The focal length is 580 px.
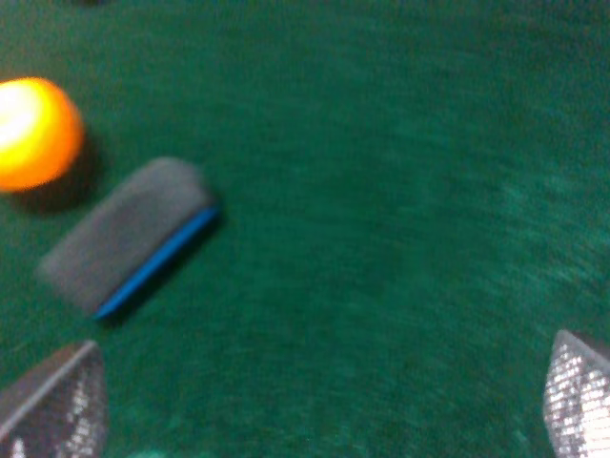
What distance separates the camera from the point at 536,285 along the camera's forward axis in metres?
0.41

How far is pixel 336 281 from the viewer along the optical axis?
0.41m

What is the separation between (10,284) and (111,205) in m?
0.09

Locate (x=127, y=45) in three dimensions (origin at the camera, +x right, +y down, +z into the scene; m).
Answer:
(-0.146, -0.149, 0.476)

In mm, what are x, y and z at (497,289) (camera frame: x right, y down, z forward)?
(134, 42, 412)

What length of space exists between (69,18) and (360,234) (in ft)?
0.98

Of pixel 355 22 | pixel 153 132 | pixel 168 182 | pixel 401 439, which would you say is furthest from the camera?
pixel 355 22

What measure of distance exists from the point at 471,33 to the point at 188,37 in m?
0.23

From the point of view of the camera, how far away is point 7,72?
46.6cm

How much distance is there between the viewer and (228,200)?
43.3 cm

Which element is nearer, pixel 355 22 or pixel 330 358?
pixel 330 358

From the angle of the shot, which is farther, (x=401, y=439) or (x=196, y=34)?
(x=196, y=34)

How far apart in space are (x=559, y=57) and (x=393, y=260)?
221 mm

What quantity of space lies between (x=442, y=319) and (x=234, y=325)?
5.68 inches

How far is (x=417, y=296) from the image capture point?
0.41 meters

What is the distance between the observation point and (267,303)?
0.41 m

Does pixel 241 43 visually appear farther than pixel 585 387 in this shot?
Yes

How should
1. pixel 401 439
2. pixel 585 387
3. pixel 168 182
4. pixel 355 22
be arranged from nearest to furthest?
1. pixel 585 387
2. pixel 401 439
3. pixel 168 182
4. pixel 355 22

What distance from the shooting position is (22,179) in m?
0.40

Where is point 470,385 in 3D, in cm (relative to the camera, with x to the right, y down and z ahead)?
(10.9, 10.4, 39.1)

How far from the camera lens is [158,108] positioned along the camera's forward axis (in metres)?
0.46

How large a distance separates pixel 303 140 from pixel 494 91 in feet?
0.52

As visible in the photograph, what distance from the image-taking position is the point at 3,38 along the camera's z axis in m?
0.48
